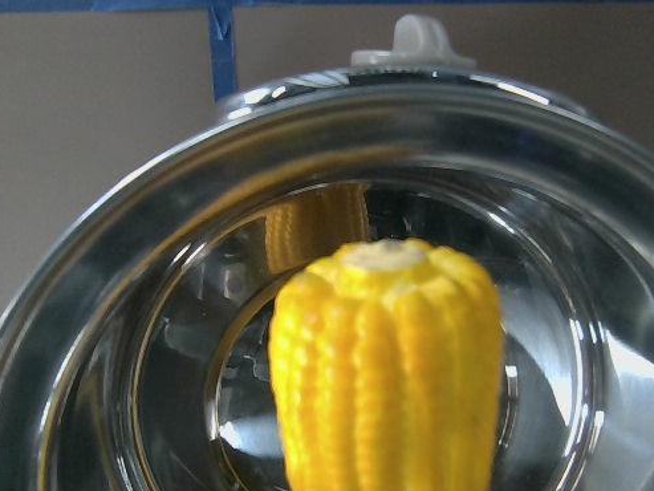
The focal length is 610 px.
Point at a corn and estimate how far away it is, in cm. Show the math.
Location: (386, 331)
Endpoints: (283, 437), (494, 437)
Size in the image = 494 - 283 = 211 px
Physical size: about 5.4 cm
Distance = focal length * physical size / size in the image = 610 * 5.4 / 211 = 15.6 cm
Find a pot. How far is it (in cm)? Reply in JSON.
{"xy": [117, 463], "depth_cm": 22.1}
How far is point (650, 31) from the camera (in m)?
0.28
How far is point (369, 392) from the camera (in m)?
0.14
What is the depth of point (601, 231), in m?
0.18
